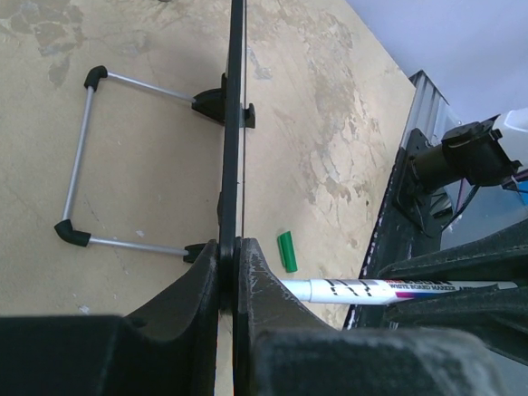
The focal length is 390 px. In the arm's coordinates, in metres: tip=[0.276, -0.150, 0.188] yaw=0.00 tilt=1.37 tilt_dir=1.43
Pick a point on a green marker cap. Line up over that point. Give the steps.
Green marker cap: pixel (287, 252)
Spot straight below the gripper: (101, 316)
Gap right in the image ≈ 0.171 m
Gap up in the image ≈ 0.079 m
Image right, in the arm's axes = (cos(yaw), sin(yaw)) = (cos(0.00), sin(0.00)) = (1.000, 0.000)
Image up, in the arm's axes = (-sin(yaw), cos(yaw)) = (0.000, 1.000)
Move = gap right × image right + gap up × image up = 0.171 × (1.000, 0.000) + 0.079 × (0.000, 1.000) = (0.171, 0.079) m
New position = tip + move = (0.276, -0.150) + (0.171, 0.079) = (0.447, -0.071) m
Length of the move = √(0.171² + 0.079²) = 0.188 m
Lined up before moving (within 0.02 m)? 0.188 ≥ 0.02, so no
